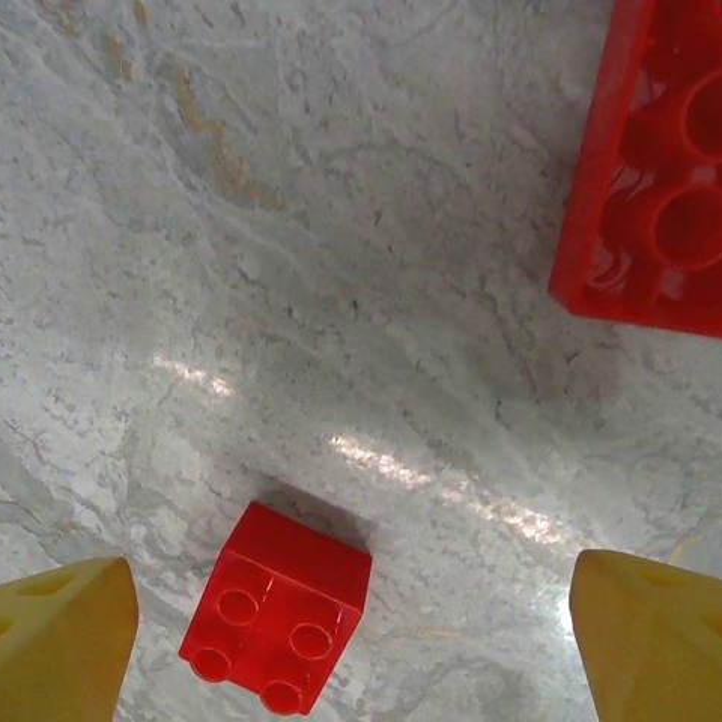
If I stand where the camera is, which way do I move my hand to go from the long red brick @ (685, 166) to the small red brick @ (279, 624), left or right?
(1) left
(2) right
-> 1
In the camera image, does the long red brick @ (685, 166) fail to be on the gripper's right?
(1) no
(2) yes
-> 1
In top-left-origin pixel coordinates, would checking whether the y of the long red brick @ (685, 166) exceeds the y of the small red brick @ (279, 624) return true?
(1) no
(2) yes
-> 1
